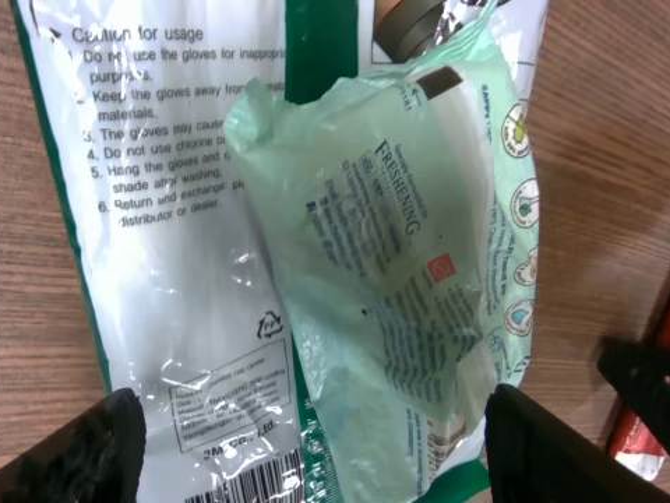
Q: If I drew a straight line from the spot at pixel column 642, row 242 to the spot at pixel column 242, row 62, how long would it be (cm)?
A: 19.5 cm
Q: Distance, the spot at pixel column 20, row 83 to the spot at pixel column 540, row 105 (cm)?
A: 14.9 cm
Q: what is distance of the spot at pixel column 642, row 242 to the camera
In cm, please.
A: 20.7 cm
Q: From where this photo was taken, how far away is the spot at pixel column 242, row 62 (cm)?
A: 9.8 cm
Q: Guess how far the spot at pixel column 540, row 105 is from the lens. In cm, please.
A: 15.4 cm
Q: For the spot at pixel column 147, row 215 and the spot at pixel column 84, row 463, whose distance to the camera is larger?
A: the spot at pixel column 147, row 215
